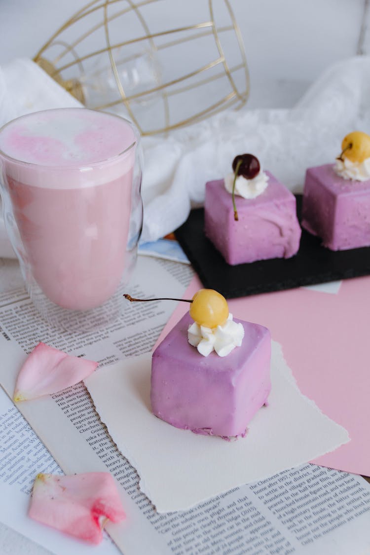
Give the 3D distance separating the cherry stem seen at column 148, row 300 and the purple petit four cake seen at column 211, row 377. In inches, please.
~2.2 inches

Give the 3D distance separating the yellow cherry seen at column 209, row 309 and the crumpled rose petal seen at column 77, row 503. In inches, please.
~4.7 inches

Give the 3D distance separating the spot at pixel column 225, row 337 and the white textured paper card seen at column 204, row 455. In inches, please.
~2.5 inches

